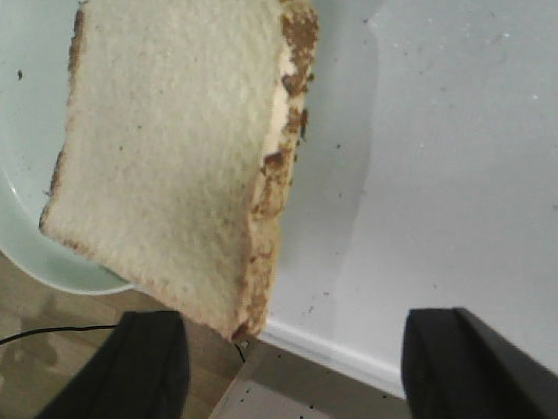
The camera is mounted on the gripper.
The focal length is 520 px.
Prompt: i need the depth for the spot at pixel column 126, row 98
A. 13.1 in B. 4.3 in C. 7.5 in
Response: C. 7.5 in

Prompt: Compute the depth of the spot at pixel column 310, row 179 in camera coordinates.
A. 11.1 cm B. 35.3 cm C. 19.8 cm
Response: C. 19.8 cm

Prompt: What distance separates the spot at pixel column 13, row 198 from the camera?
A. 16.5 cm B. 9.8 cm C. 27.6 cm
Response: C. 27.6 cm

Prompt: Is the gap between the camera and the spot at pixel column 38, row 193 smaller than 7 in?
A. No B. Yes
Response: A. No

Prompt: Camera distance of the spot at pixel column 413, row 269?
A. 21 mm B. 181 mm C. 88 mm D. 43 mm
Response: B. 181 mm

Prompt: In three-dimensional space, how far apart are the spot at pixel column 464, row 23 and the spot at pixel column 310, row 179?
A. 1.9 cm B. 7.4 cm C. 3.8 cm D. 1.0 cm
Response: B. 7.4 cm

